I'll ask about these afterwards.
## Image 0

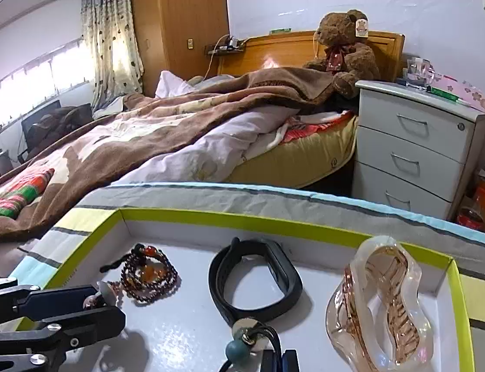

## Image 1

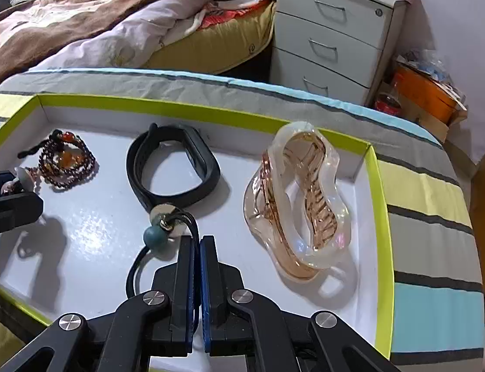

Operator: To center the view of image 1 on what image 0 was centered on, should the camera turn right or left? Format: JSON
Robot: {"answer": "left"}
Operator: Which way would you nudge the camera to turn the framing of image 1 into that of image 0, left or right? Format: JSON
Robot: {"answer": "left"}
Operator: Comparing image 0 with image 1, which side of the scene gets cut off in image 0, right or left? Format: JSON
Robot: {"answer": "right"}
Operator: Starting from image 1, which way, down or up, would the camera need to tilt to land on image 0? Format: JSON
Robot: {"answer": "up"}
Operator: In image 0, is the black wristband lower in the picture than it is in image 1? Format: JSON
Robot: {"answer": "yes"}
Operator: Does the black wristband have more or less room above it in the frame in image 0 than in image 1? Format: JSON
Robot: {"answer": "more"}
